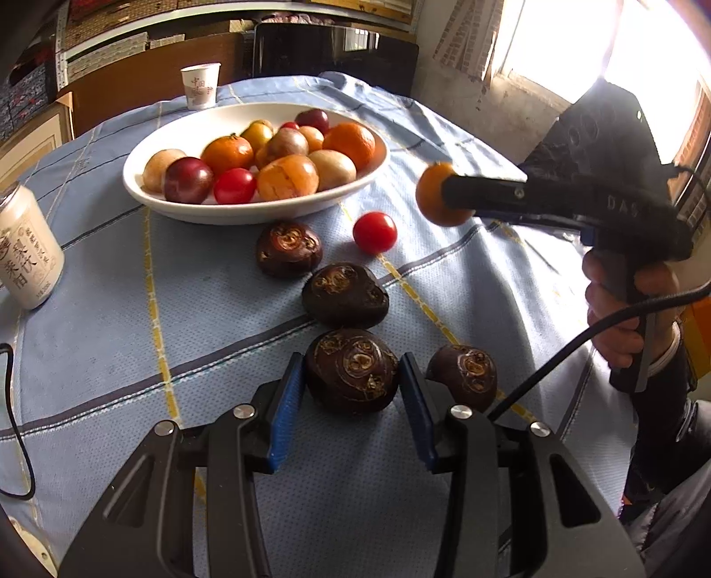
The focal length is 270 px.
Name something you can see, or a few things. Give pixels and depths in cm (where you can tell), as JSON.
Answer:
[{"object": "can", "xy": [27, 249]}, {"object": "cable", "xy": [556, 356]}, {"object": "dark corm", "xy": [351, 371], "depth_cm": 11.0}, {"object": "paper cup", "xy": [200, 85], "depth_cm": 31.2}, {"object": "counter", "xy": [133, 338], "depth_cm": 12.2}, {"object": "tomato", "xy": [374, 232], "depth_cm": 18.1}]

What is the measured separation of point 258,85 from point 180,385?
61.3cm

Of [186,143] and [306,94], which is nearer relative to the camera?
[186,143]

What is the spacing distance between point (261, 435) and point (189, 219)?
0.148 m

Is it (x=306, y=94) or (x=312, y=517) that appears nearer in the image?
(x=312, y=517)

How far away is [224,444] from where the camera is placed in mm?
60

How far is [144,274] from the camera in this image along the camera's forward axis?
0.148 m

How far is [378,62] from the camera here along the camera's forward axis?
1097 millimetres

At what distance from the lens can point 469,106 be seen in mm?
1187

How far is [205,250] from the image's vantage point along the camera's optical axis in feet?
0.556

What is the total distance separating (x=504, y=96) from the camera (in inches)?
39.55

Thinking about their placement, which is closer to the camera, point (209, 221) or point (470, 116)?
point (209, 221)

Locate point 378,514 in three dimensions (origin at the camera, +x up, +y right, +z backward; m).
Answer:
(-0.099, 0.012, -0.093)

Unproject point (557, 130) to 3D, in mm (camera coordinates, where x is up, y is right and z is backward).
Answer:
(759, 960, -832)

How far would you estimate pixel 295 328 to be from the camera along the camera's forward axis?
15.0 cm

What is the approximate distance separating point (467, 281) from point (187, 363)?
0.197 meters

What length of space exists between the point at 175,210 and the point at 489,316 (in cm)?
22.0

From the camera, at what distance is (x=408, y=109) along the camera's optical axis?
0.456 m
